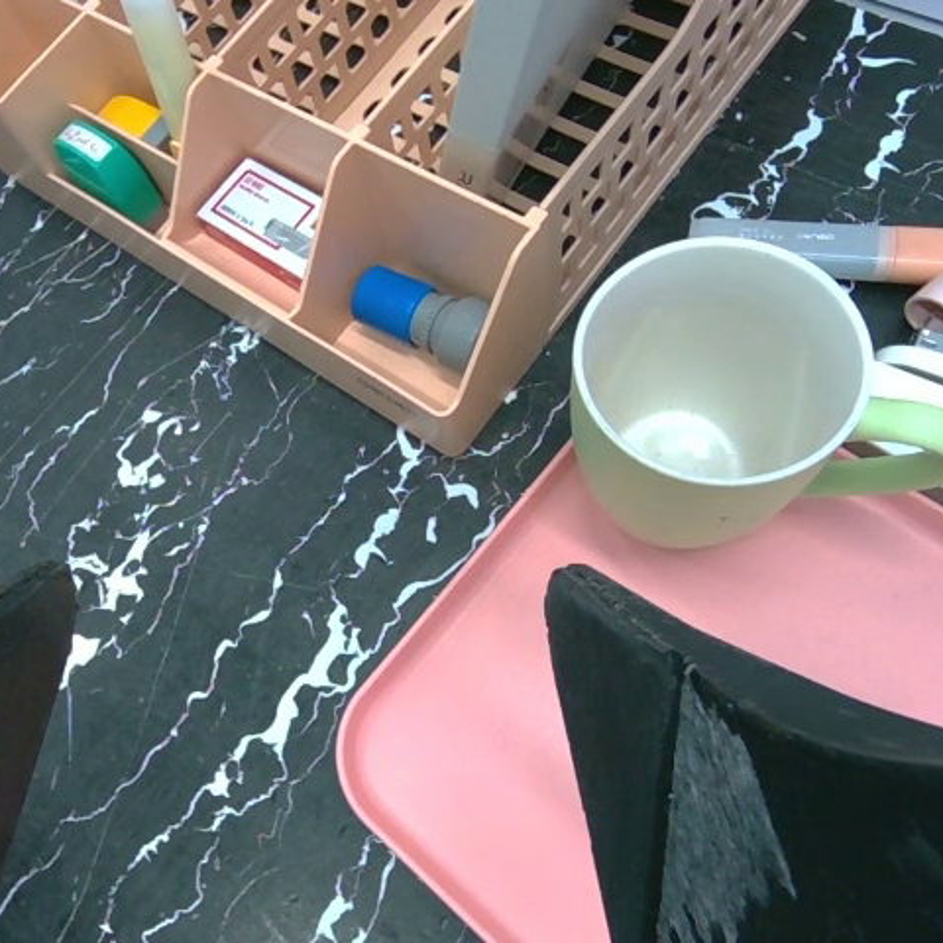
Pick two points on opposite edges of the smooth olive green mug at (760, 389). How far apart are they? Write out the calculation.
True size ≈ 8.2 cm
Edges: (721, 238), (789, 500)
Apparent size = √((789 − 721)² + (500 − 238)²) = 271 px
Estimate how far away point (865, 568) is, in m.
0.310
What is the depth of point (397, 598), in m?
0.348
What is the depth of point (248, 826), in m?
0.329
